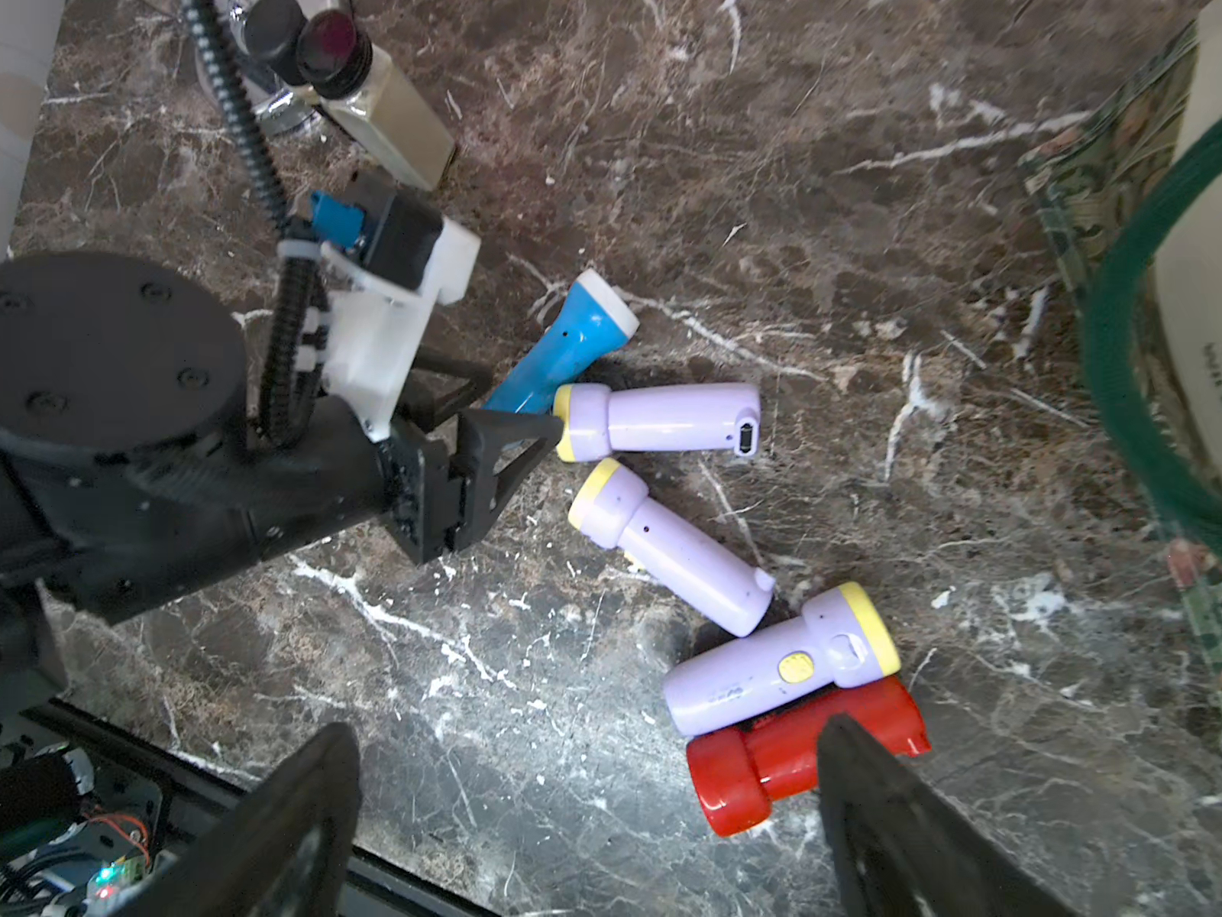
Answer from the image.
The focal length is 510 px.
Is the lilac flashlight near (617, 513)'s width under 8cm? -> Yes.
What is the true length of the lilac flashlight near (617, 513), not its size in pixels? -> 11.8cm.
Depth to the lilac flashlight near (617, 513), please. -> 29.2cm.
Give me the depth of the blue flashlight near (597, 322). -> 30.5cm.
